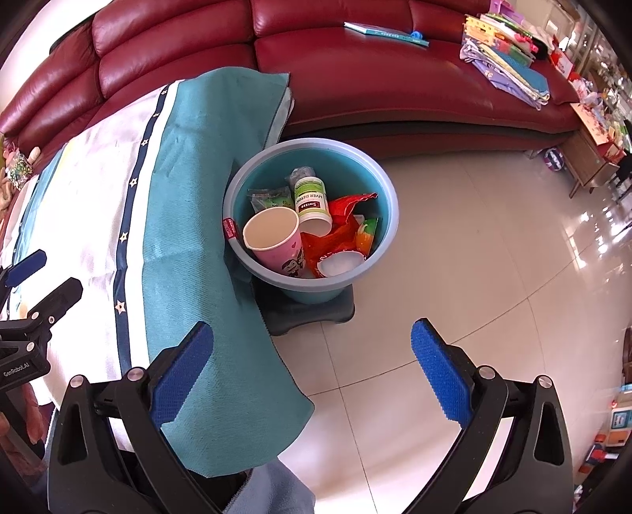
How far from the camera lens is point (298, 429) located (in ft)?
0.866

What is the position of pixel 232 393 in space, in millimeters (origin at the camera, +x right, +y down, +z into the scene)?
(-73, 126, 187)

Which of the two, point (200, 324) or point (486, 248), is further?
point (486, 248)

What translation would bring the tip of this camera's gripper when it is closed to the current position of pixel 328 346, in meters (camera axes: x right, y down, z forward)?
(0.042, 0.219, 0.521)

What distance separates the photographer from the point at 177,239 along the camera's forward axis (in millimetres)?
230

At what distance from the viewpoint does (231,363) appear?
0.656 ft

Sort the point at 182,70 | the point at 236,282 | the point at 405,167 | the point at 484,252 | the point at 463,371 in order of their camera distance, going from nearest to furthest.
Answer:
the point at 463,371, the point at 236,282, the point at 182,70, the point at 484,252, the point at 405,167

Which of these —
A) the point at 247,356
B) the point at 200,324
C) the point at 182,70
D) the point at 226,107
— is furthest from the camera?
the point at 182,70

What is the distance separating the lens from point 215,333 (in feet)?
0.656

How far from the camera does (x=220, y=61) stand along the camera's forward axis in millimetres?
572

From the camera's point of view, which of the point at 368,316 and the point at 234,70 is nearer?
the point at 234,70

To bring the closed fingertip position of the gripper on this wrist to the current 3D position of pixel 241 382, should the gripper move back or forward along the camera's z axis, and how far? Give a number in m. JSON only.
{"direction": "forward", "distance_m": 0.074}

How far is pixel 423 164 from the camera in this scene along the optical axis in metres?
0.880

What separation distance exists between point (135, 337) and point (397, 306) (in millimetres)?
663

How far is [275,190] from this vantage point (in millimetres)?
389

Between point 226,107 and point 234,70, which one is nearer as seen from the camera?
point 226,107

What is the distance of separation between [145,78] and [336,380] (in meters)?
1.262

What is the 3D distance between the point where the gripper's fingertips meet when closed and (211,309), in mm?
124

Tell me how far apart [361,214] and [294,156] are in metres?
0.142

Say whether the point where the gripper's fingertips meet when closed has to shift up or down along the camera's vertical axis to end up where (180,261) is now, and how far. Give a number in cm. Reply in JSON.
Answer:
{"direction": "up", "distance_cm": 3.0}

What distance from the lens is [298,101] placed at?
463mm

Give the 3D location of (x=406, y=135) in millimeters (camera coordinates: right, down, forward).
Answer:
(284, -364, 632)

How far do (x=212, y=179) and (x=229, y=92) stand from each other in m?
0.280

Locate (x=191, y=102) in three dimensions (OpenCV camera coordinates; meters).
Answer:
(-0.216, -0.271, 0.328)

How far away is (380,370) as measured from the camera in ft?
2.029

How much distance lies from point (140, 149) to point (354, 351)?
691 millimetres

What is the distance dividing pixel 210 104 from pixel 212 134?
0.286 feet
